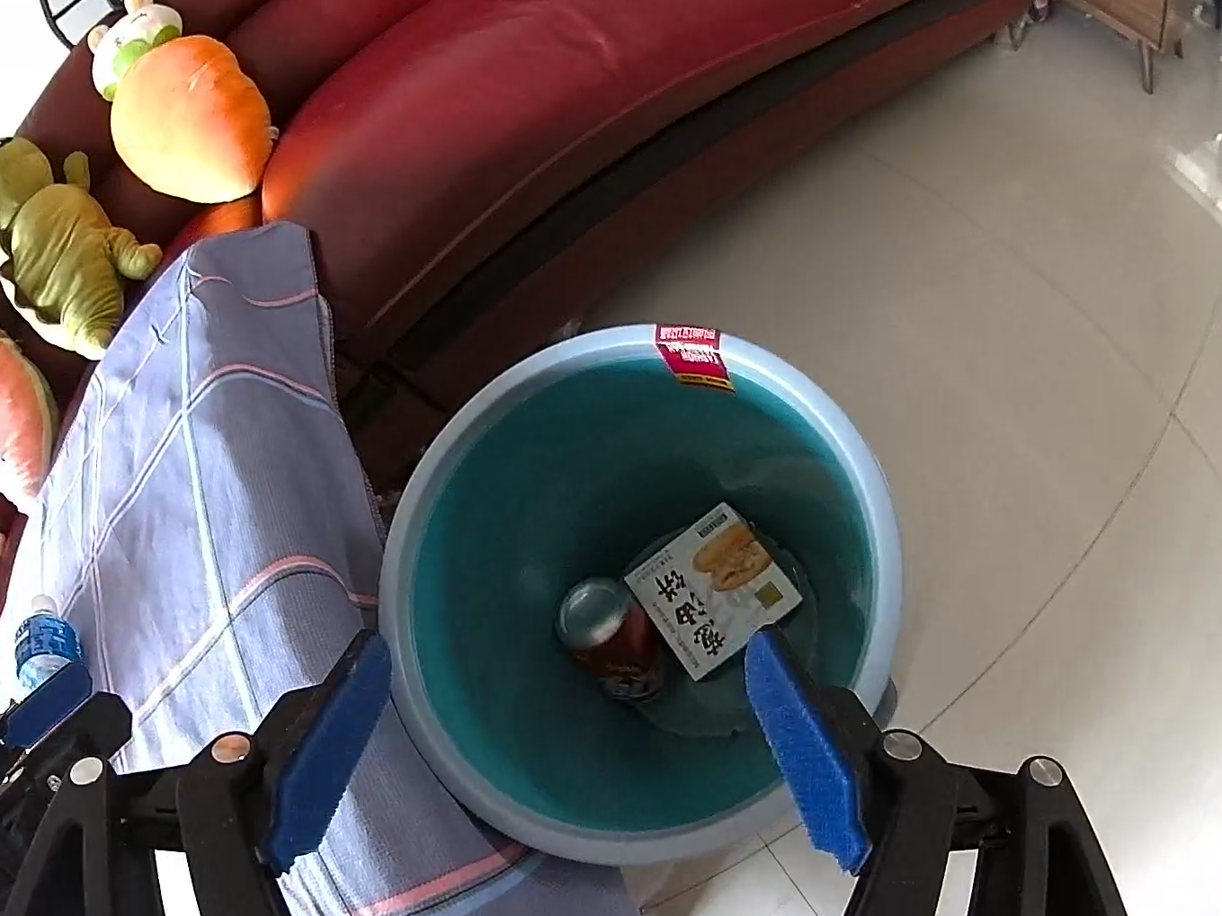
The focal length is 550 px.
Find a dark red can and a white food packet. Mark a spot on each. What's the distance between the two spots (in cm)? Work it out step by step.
Dark red can: pixel (623, 647), depth ~ 36.3 cm
White food packet: pixel (713, 591), depth ~ 37.5 cm
Difference across the image ~ 7.3 cm
Depth difference = 37.5 - 36.3 = 1.2 cm
Straight-line distance = sqrt(difference across the image**2 + depth difference**2) = sqrt(7.3**2 + 1.2**2) = 7.4 cm
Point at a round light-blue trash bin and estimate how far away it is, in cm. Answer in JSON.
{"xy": [878, 489], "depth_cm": 18.3}
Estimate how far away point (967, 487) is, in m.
0.53
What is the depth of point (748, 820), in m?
0.17
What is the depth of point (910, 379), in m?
0.59
